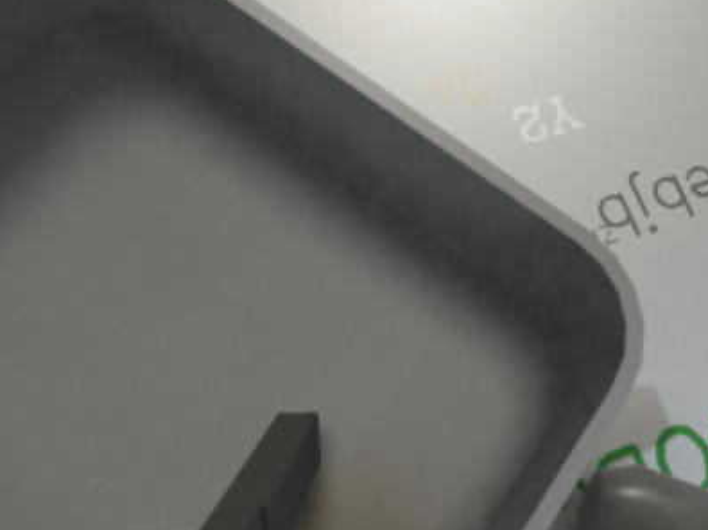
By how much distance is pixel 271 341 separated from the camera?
179 millimetres

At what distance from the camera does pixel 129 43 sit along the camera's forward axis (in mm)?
201

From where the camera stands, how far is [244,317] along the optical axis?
18.1 centimetres

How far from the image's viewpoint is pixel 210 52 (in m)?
0.18

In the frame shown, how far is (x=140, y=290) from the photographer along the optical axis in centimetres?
18.3

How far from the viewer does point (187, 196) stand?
18.9cm

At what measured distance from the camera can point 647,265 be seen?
186 millimetres
